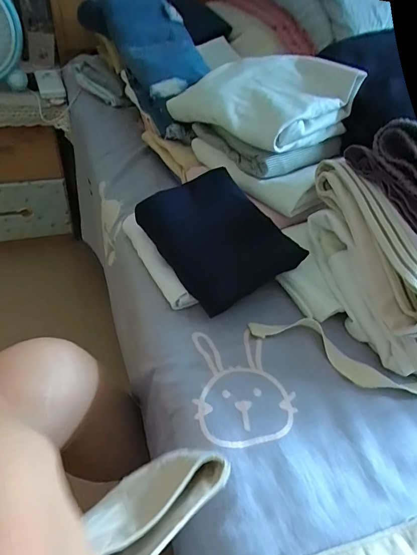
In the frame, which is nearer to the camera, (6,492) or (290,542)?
(6,492)

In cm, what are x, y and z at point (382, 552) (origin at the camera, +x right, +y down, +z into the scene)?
(11.5, 18.2, 25.8)

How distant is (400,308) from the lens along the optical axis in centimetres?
34.6

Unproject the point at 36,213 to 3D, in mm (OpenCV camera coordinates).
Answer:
(-457, -172, 1037)

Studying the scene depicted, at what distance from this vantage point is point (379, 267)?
0.38 m

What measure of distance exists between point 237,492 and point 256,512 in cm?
1.8

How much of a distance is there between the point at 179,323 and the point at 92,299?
0.84 m

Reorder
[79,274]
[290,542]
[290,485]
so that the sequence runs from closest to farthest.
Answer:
[290,542] < [290,485] < [79,274]

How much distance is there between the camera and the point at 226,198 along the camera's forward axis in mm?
459

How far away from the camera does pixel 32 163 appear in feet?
3.03

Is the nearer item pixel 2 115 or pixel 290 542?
pixel 290 542

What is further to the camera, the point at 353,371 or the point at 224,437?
the point at 353,371

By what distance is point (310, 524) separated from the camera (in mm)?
271

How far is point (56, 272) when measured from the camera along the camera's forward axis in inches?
44.66

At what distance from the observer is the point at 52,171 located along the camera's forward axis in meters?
0.96

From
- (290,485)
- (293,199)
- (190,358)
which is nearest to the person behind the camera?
(290,485)

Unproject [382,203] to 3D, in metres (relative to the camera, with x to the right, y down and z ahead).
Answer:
(0.172, -0.073, 0.385)

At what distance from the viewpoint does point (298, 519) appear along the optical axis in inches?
10.78

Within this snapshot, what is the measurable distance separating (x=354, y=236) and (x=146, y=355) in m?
0.24

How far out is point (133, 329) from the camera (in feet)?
1.40

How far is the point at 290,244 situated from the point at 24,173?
0.77 metres

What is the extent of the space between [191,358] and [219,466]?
0.450ft

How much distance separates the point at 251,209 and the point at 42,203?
0.75 metres
